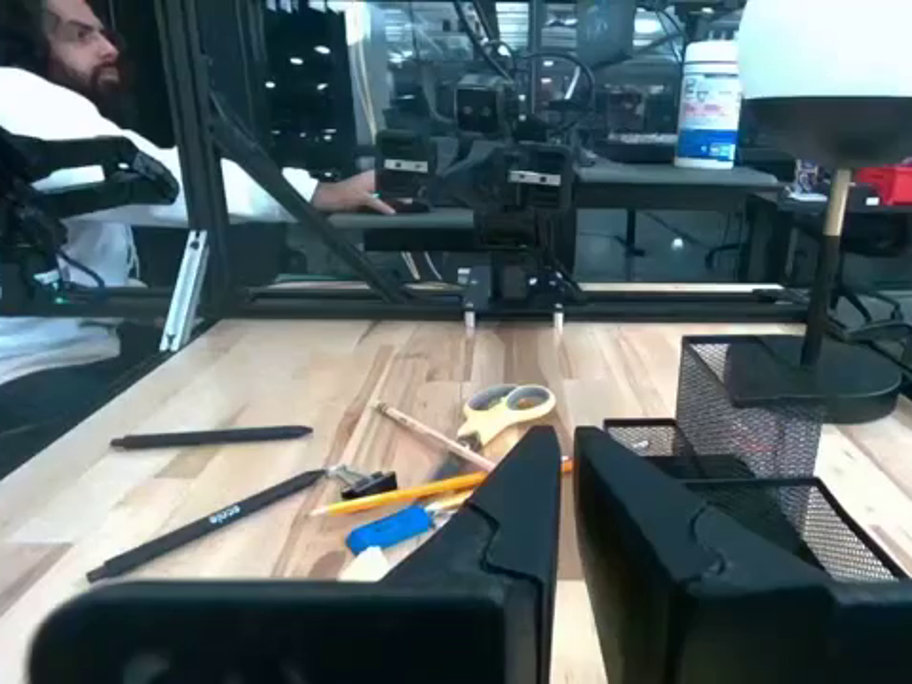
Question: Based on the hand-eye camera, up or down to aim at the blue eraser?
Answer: down

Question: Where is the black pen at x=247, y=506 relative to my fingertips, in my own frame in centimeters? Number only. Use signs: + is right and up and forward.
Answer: (-17.7, -17.3, 22.7)

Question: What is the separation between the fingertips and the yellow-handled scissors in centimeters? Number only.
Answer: 42.3

